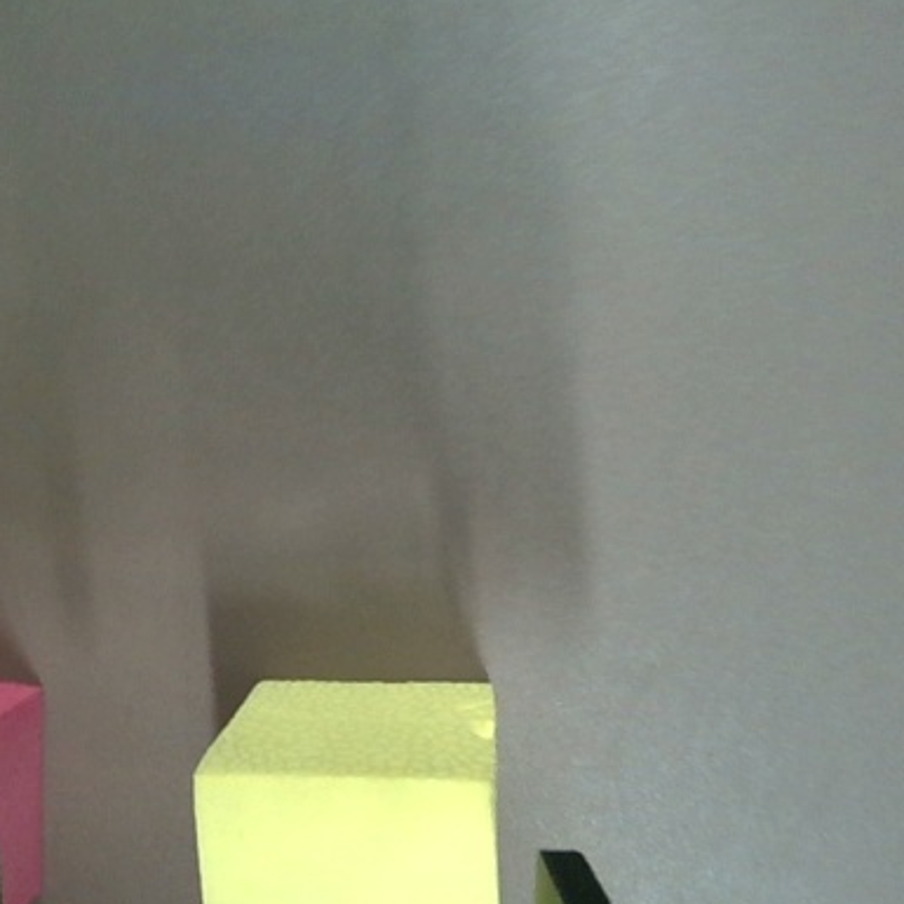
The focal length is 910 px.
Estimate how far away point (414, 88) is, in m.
0.21
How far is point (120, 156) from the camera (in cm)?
21.8
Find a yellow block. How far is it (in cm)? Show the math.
Location: (343, 794)
Edge pixels: (203, 888), (496, 879)
Size in pixels = sqrt((496 - 203)^2 + (888 - 879)^2) = 293 px
Actual size: about 5.5 cm
Depth = focal length * actual size / size in pixels = 910 * 5.5 / 293 = 17.1 cm
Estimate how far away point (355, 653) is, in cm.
22.7
